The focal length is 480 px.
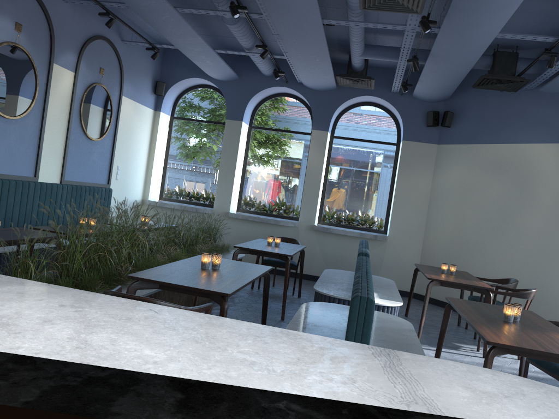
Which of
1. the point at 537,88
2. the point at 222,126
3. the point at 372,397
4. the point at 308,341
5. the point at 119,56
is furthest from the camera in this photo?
the point at 222,126

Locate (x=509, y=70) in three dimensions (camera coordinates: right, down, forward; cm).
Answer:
(311, -188, 656)

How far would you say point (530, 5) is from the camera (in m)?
5.37

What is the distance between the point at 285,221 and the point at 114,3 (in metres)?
4.29

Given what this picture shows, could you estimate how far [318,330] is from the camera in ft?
11.9

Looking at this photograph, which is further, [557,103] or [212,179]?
[212,179]

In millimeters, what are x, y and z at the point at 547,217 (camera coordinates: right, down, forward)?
(3702, 117, 6679)

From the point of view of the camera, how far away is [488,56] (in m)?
6.67

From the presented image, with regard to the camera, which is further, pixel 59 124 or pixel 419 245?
pixel 419 245

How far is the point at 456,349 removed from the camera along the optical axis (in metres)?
5.37

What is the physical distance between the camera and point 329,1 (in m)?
6.04

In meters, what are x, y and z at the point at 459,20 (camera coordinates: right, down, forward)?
(1.80, -1.89, 4.83)

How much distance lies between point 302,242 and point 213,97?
3.38m

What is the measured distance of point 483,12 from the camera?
452 cm

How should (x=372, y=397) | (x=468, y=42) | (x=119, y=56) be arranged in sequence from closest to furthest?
1. (x=372, y=397)
2. (x=468, y=42)
3. (x=119, y=56)

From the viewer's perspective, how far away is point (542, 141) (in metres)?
6.85

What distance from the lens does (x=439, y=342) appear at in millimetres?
4162

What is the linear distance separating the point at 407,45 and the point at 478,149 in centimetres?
252

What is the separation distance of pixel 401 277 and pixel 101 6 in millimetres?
6193

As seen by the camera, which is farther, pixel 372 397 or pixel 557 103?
pixel 557 103

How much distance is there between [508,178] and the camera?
720cm

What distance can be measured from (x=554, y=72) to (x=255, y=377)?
267 inches

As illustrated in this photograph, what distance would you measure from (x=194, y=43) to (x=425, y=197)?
4541 mm
